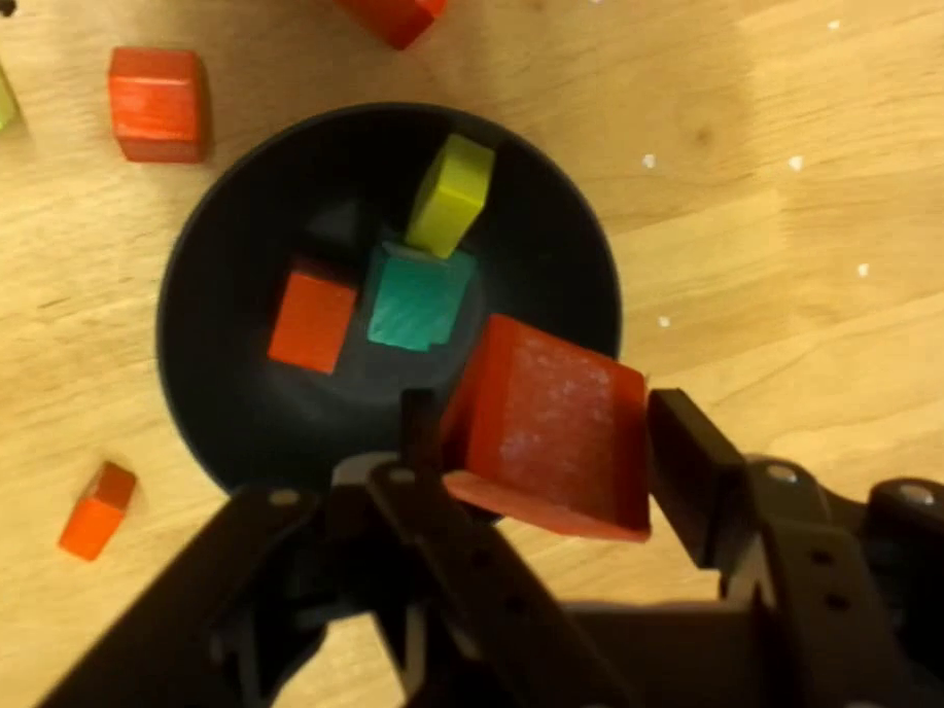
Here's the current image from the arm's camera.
With the gripper at the image centre, which of its sides is more likely to bump the black bowl @ (312, 199), right or left?
A) left
B) right
A)
As a diptych made by cutting this image in two, which panel omits the part of the black bowl @ (312, 199), left or right?
A) right
B) left
A)
